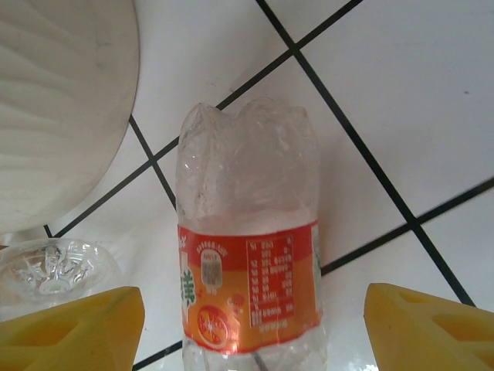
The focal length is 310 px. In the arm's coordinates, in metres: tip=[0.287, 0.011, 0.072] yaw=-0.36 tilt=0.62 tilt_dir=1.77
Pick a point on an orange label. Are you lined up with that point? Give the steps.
Orange label: pixel (247, 263)
Going straight down, the gripper lands at: (263, 293)
Error right in the picture ~ -0.004 m
Error up in the picture ~ 0.010 m
Picture right, in the arm's axes = (cos(yaw), sin(yaw)) = (cos(-0.36), sin(-0.36)) = (0.936, -0.352)
Picture up, in the arm's axes = (-sin(yaw), cos(yaw)) = (0.352, 0.936)
Move = error right * picture right + error up * picture up = -0.004 * (0.936, -0.352) + 0.010 * (0.352, 0.936) = (0.000, 0.011) m
New position = tip + move = (0.287, 0.011) + (0.000, 0.011) = (0.287, 0.022) m
Length of the move = sqrt(0.000**2 + 0.011**2) = 0.011 m
Lined up (within 0.02 m)? 0.011 < 0.02, so yes
